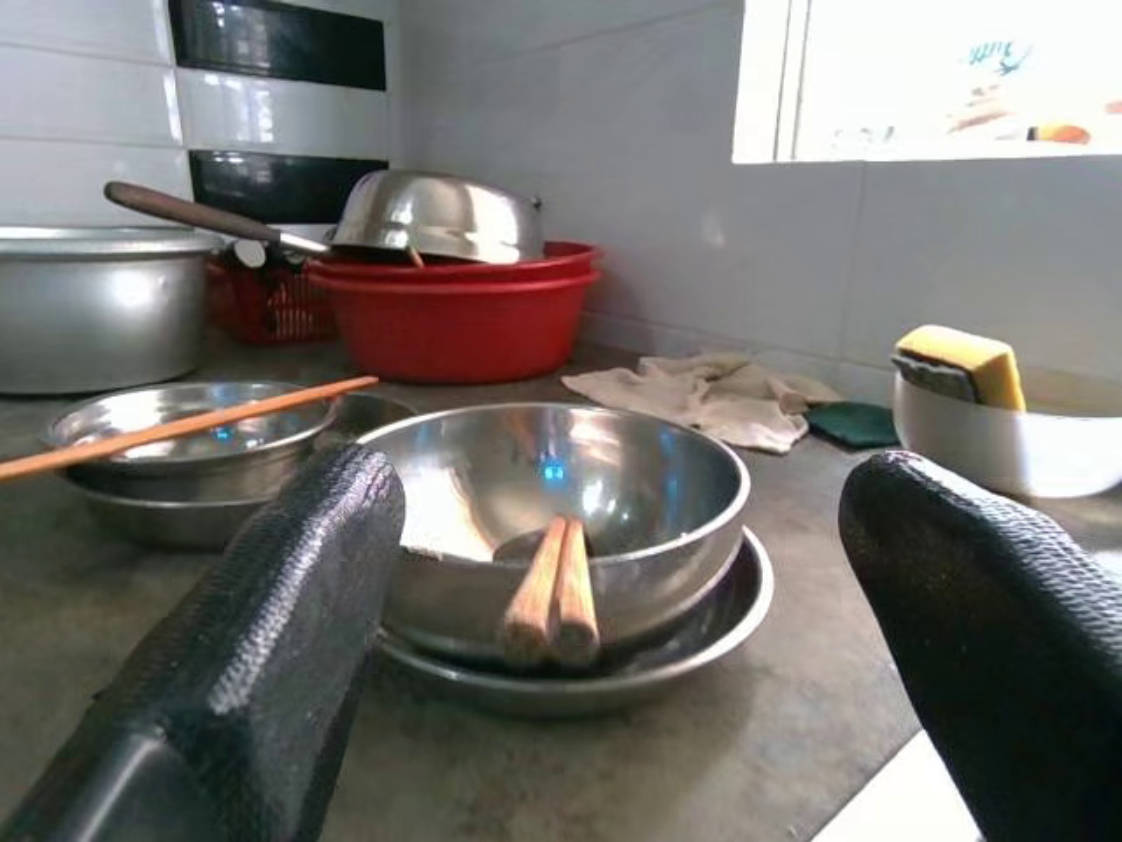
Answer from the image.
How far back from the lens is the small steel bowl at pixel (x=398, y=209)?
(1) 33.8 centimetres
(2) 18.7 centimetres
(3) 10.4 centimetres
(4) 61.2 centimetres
(4)
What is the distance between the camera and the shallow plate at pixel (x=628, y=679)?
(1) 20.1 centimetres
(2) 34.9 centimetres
(1)
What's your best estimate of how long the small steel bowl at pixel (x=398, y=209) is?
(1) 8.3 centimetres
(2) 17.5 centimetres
(2)
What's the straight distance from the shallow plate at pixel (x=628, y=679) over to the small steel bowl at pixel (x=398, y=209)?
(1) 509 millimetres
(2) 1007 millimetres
(1)
